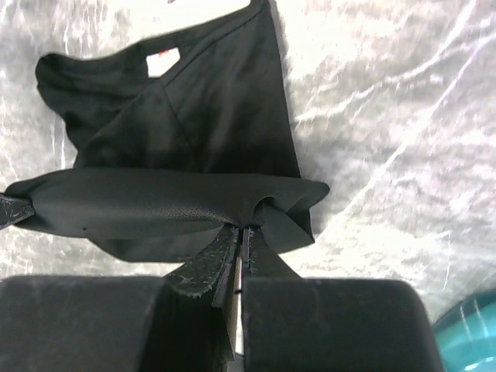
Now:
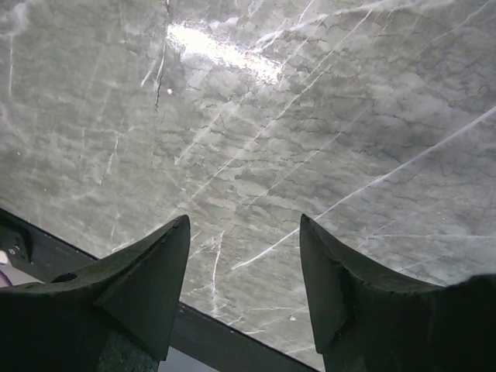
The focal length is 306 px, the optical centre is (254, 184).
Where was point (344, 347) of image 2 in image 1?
on the gripper
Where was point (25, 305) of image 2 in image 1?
on the gripper
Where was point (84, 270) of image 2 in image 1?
on the gripper
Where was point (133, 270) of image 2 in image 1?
on the gripper
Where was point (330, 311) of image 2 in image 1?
on the gripper
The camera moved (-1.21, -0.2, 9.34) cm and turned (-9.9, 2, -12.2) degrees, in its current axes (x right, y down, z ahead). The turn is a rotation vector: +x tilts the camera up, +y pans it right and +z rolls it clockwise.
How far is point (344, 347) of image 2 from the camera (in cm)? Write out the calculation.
In image 1: it moves with the camera, so can't triangulate
Depth by eye ≈ 7.5 cm
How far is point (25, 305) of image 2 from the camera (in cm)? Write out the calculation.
In image 1: it moves with the camera, so can't triangulate
Depth by eye ≈ 4.6 cm
